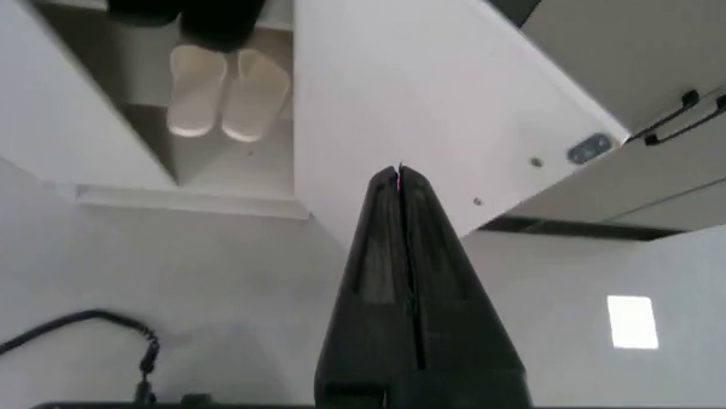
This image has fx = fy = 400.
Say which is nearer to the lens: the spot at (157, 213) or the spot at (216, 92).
spot at (216, 92)

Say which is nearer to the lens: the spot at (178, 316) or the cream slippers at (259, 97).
cream slippers at (259, 97)

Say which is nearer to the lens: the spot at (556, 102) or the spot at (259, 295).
spot at (556, 102)

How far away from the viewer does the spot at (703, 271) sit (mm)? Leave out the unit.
1279

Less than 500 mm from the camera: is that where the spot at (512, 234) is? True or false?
false

